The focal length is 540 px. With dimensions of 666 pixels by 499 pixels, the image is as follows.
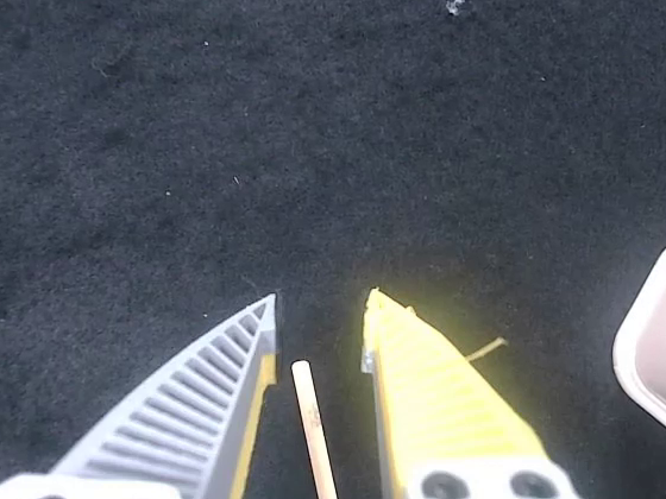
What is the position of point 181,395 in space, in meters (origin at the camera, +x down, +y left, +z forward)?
(0.027, 0.028, 0.100)

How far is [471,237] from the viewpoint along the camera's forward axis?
0.666 ft

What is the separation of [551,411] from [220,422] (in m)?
0.147

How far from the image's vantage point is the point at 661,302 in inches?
8.15

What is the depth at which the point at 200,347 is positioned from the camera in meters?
0.114

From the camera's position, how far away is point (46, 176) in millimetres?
175

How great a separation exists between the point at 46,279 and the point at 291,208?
3.20 inches

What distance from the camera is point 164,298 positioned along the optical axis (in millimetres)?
178

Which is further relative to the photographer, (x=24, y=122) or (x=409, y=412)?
(x=24, y=122)

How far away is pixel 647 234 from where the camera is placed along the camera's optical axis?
219 millimetres

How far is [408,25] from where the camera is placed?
0.689 feet

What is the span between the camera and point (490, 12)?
21.9cm

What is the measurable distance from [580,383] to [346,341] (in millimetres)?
91

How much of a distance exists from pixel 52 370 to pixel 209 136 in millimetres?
90

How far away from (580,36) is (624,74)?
0.082ft

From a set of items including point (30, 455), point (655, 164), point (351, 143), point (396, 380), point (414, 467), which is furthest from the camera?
point (655, 164)

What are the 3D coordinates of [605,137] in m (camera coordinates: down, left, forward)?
(-0.046, -0.112, 0.221)

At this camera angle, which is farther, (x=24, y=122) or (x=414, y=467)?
(x=24, y=122)

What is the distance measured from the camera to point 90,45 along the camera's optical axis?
0.184 m

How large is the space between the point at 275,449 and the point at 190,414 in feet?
0.297

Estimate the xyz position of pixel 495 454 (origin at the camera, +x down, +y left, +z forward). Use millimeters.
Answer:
(34, -27, 90)

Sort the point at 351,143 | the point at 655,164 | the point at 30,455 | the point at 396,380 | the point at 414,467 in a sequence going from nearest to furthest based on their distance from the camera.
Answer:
the point at 414,467, the point at 396,380, the point at 30,455, the point at 351,143, the point at 655,164

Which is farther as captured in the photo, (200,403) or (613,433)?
(613,433)
